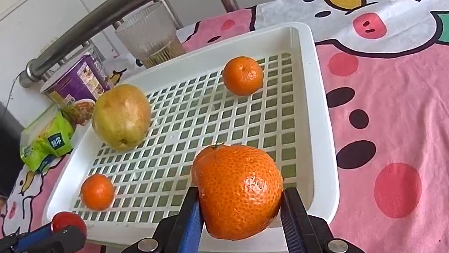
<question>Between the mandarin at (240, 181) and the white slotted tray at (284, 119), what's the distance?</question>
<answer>5.2 inches</answer>
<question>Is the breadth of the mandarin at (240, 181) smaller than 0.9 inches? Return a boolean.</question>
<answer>false</answer>
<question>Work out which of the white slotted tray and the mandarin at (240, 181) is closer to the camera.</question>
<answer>the mandarin</answer>
